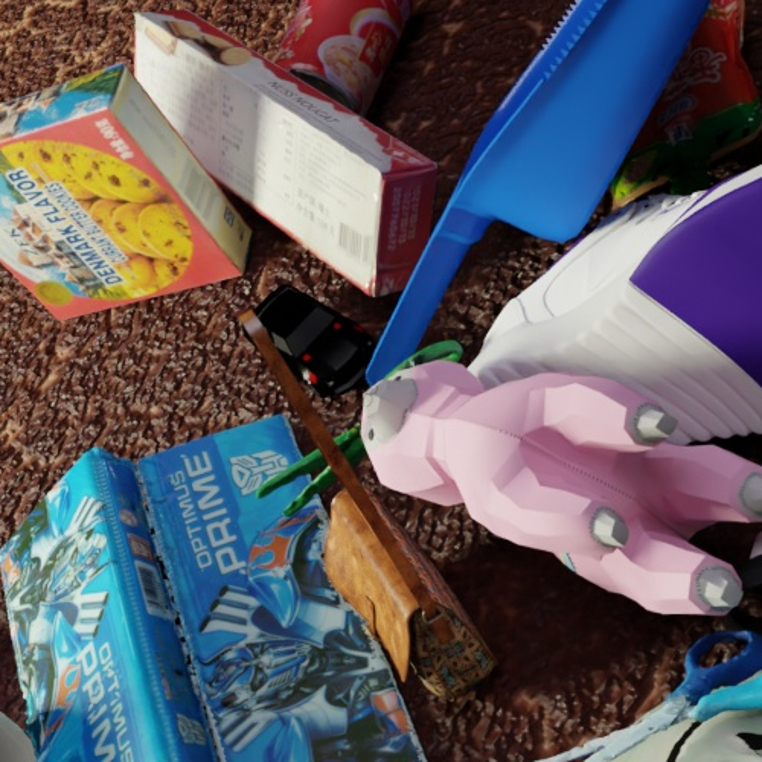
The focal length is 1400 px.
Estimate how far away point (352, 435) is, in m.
0.66
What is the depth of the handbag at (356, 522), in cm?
55.1
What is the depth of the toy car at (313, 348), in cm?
74.9
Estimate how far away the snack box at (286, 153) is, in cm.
81.3
